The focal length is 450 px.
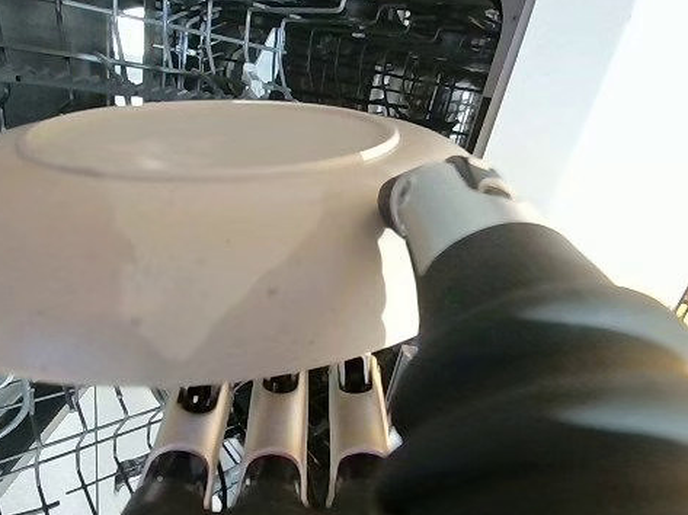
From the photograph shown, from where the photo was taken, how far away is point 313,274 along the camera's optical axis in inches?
4.02

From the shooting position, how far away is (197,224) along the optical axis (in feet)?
0.32

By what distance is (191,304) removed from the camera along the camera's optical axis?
9.2cm

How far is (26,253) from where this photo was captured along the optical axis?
0.09m

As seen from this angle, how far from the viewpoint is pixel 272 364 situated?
0.10 m

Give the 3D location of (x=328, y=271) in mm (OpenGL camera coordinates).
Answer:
(-4, -3, -104)

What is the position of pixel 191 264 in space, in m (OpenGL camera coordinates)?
(-0.033, -0.001, -0.093)

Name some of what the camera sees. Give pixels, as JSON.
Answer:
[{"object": "plate", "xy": [144, 249]}]

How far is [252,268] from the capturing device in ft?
0.32

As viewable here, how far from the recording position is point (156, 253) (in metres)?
0.09

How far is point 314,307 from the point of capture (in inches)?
4.02
